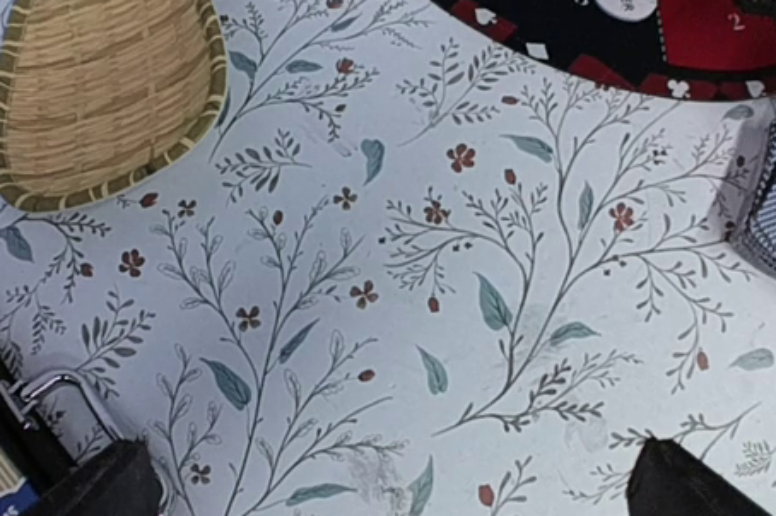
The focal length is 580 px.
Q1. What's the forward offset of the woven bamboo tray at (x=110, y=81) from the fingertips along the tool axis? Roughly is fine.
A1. It's 28 cm.

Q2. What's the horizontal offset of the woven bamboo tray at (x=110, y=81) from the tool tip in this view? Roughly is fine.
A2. Roughly 19 cm left for the woven bamboo tray at (x=110, y=81).

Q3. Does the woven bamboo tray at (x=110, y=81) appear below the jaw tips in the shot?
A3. No.

